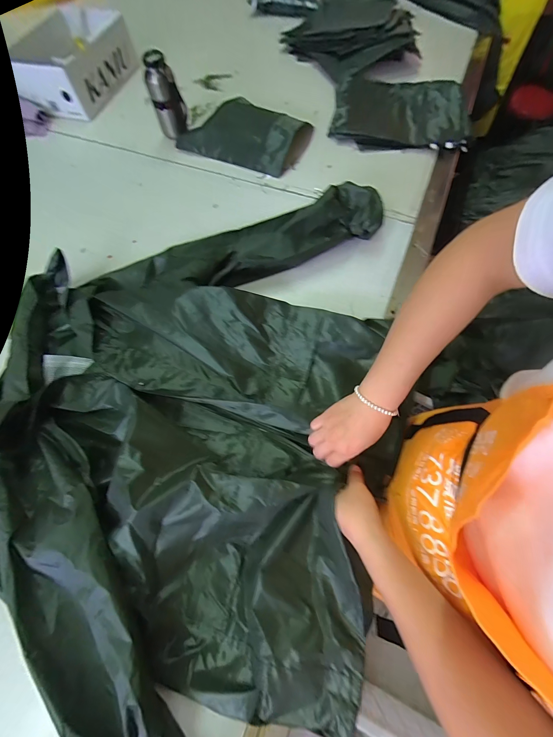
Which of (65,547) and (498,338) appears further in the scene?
(498,338)

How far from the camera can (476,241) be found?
282mm

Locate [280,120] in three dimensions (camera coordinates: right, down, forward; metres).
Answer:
(0.011, -0.647, 0.748)

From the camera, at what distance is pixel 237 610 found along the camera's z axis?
0.386 m

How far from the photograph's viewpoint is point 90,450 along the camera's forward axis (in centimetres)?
48.5

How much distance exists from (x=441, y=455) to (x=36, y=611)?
53.4 centimetres

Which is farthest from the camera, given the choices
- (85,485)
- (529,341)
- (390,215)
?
(529,341)

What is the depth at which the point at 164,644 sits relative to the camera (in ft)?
1.229

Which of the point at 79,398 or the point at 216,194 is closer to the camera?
the point at 79,398

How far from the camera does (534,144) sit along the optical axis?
1.096 m

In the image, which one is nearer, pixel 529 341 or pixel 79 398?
pixel 79 398

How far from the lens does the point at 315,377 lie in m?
0.503

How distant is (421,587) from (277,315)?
1.436ft

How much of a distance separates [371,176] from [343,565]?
36.28 inches

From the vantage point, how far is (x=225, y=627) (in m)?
0.380

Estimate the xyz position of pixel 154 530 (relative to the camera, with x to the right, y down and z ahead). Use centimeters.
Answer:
(-16.4, 21.8, 38.7)

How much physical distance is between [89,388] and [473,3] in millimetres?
2085

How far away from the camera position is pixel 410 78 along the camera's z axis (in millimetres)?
1084

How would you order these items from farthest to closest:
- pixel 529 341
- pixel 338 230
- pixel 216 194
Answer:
pixel 529 341 → pixel 216 194 → pixel 338 230

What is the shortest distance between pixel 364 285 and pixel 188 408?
430 millimetres

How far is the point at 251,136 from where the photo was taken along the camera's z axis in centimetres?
72.5

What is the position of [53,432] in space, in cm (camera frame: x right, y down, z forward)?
(-36.1, 10.3, 46.4)

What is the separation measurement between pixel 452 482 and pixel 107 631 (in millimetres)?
437
